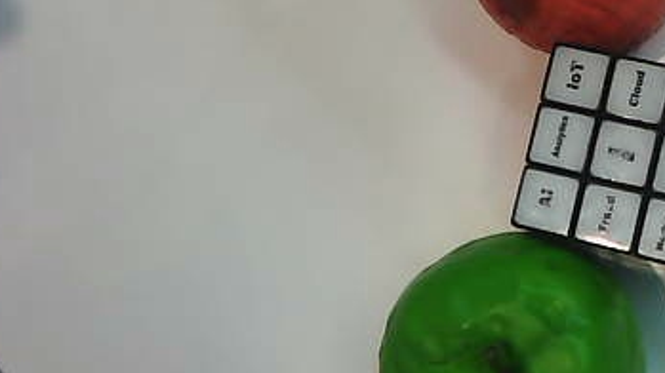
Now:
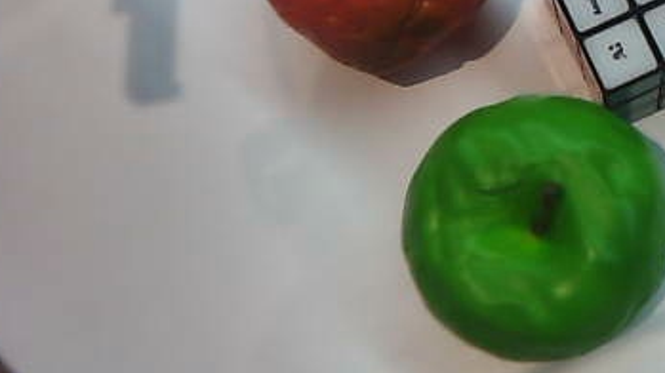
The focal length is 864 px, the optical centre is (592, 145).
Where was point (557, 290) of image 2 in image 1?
out of view
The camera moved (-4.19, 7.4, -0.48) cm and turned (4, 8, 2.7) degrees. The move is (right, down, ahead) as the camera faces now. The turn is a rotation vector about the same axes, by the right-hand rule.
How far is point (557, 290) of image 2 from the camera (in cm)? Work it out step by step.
In image 1: out of view, so can't triangulate
Depth ≈ 22.9 cm
